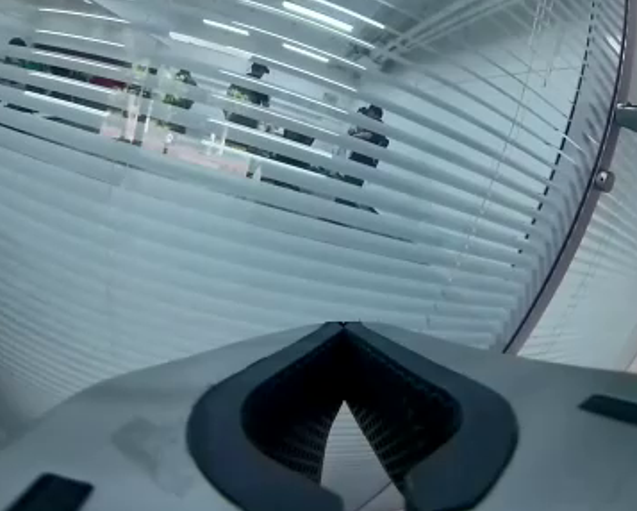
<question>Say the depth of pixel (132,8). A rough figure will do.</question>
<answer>14 centimetres.</answer>
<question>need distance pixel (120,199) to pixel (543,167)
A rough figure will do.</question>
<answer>47 centimetres.</answer>
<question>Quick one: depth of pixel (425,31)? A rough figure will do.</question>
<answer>18 centimetres.</answer>
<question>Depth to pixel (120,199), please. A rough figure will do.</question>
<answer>22 centimetres.</answer>
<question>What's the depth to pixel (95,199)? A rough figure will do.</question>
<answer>21 centimetres.</answer>
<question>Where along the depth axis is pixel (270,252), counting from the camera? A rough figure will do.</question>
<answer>26 centimetres.</answer>
